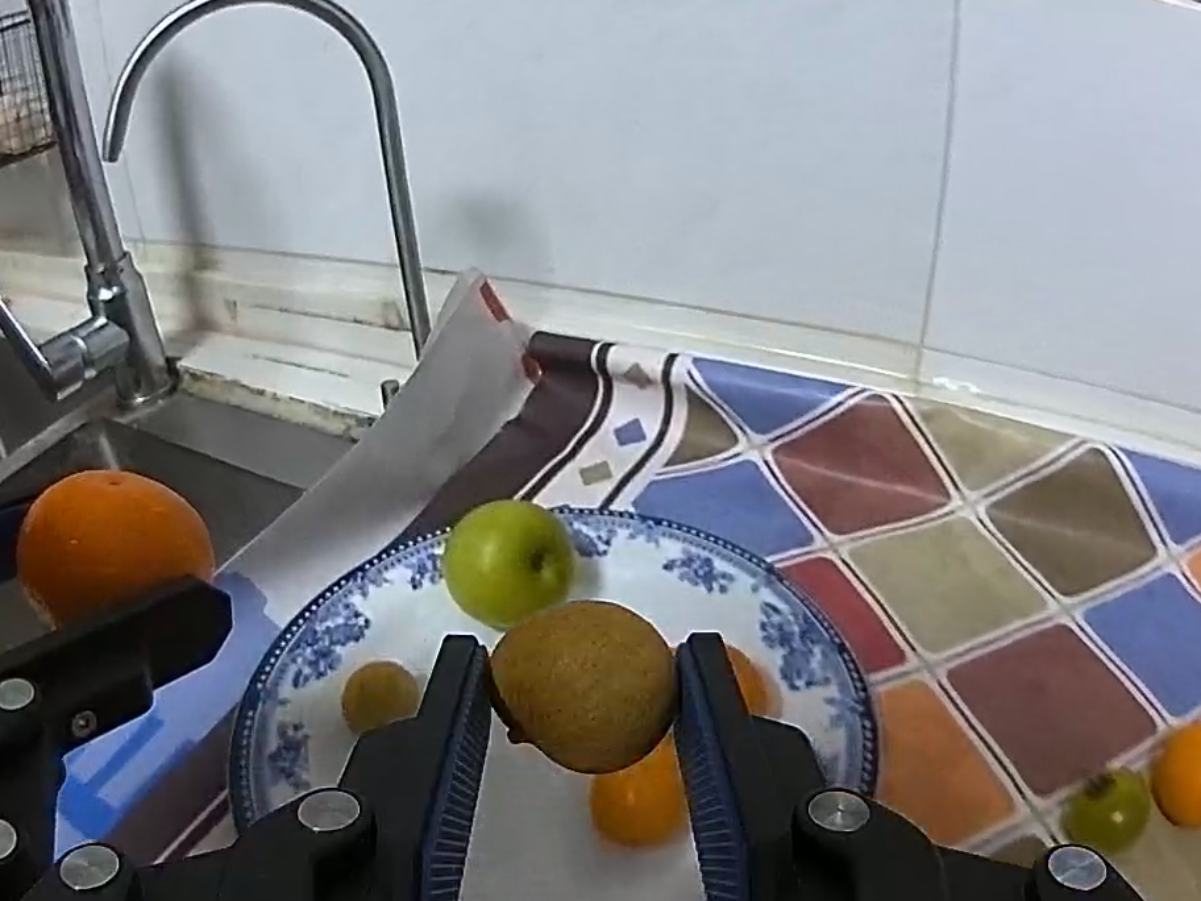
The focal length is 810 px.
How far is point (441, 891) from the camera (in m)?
0.078
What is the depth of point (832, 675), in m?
0.269
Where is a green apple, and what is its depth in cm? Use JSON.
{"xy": [506, 557], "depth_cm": 28.9}
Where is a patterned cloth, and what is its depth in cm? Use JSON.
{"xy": [1040, 600], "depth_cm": 30.2}
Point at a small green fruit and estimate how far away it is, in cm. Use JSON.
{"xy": [1106, 813], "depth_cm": 19.6}
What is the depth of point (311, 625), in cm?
30.0
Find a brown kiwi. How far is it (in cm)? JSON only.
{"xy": [586, 682], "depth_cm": 10.9}
